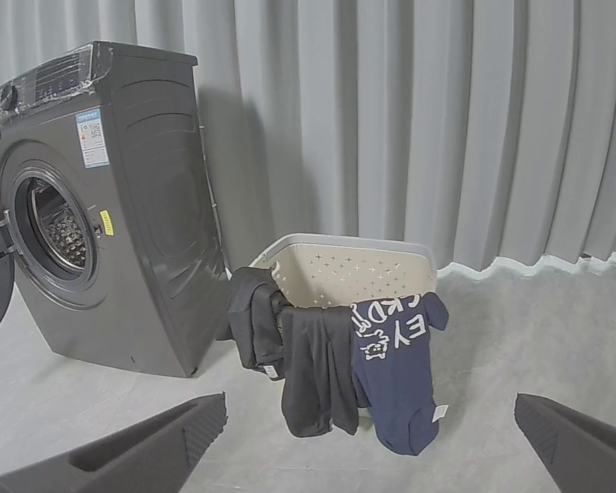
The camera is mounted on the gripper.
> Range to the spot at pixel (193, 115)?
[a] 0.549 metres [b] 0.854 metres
b
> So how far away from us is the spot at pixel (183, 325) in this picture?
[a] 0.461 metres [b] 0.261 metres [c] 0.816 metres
c
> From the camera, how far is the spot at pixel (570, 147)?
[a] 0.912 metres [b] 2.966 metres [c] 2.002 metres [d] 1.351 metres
a
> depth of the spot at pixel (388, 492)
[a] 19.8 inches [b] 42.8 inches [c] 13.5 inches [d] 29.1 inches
a
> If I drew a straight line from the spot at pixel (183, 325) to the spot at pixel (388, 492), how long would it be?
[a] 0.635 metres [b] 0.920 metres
a
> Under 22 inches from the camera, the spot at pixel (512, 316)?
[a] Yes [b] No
b
